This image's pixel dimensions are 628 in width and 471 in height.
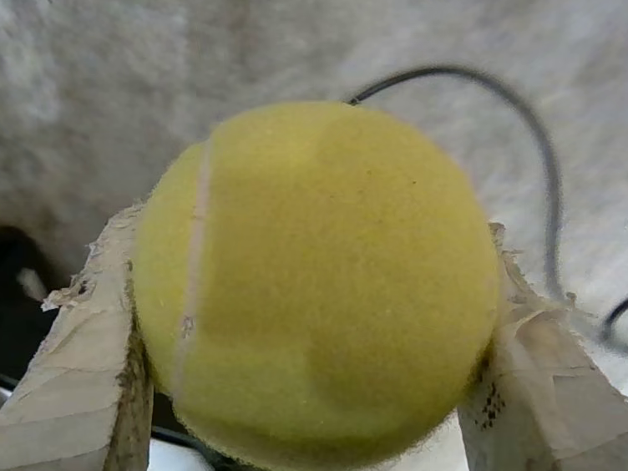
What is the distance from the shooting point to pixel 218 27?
1.450 ft

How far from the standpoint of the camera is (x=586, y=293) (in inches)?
22.63

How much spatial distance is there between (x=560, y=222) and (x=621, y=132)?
0.091 meters

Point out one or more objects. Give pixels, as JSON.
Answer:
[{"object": "yellow-green tennis ball", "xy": [316, 285]}, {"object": "black cable", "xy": [553, 186]}]

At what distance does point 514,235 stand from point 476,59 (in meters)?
0.174

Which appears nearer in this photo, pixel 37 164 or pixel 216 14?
pixel 216 14

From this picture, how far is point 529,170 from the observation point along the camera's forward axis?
0.507 meters

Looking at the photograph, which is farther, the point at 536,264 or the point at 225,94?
the point at 536,264

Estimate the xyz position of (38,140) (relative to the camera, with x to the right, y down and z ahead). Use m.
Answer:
(-0.260, -0.090, 0.479)

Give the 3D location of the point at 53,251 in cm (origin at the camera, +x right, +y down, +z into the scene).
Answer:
(-27.5, 1.7, 53.4)

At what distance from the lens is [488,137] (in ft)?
1.613

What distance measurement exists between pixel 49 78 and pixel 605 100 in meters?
0.477

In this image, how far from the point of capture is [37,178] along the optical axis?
0.496 meters

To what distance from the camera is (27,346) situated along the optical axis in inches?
12.71

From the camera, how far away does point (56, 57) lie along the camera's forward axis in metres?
0.446

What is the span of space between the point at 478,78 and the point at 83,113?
1.133 ft

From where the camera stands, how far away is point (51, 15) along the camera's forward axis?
1.414ft

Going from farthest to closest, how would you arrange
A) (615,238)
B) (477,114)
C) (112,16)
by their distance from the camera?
(615,238) > (477,114) > (112,16)
